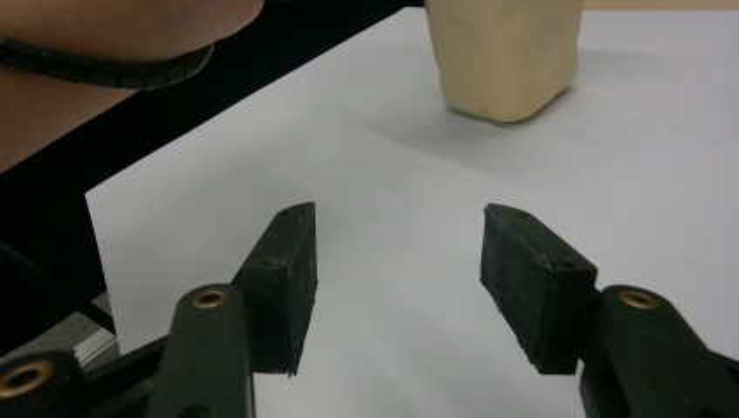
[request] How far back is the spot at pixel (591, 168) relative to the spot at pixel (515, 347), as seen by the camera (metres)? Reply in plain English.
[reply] It's 0.061 m farther away.
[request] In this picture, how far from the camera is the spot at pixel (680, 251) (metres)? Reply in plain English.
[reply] 0.167 m or so.
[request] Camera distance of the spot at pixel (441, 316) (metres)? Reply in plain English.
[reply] Close to 0.179 m.
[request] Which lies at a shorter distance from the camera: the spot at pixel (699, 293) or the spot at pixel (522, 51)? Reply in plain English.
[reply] The spot at pixel (699, 293) is the nearer one.
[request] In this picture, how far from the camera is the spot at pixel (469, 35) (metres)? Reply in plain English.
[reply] The camera is 0.240 m from the spot at pixel (469, 35).
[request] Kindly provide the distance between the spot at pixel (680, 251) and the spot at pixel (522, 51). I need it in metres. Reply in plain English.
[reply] Close to 0.140 m.
